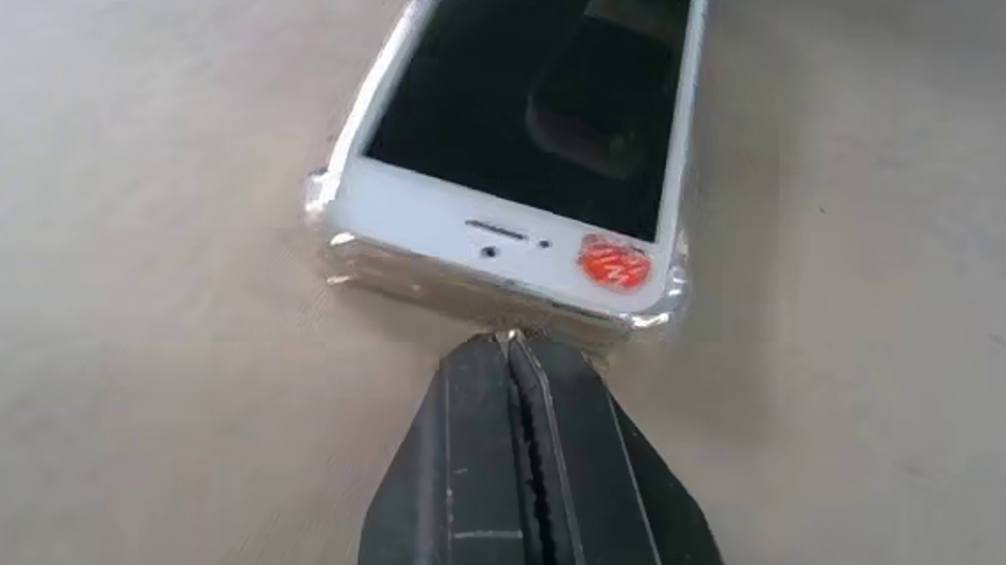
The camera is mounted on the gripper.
1. What's the minimum gripper opening that fits around the small red round sticker near (613,264) (cm)?
1.1 centimeters
2. What's the distance from my viewpoint to the white smartphone near (512,146) (cm)?
12.2 centimeters
3. Find the distance between the white smartphone near (512,146) and the small red round sticker near (613,264). Answer in cm.
2.9 centimeters
